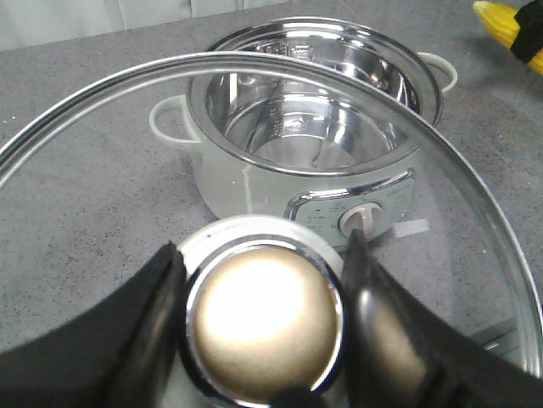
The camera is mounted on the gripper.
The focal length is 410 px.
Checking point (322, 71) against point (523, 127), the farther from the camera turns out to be point (523, 127).
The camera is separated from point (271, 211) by 357 mm.
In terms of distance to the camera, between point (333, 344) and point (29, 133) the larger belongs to point (29, 133).
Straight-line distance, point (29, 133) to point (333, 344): 140 mm.
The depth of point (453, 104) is 589 mm.
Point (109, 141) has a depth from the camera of 542 mm.
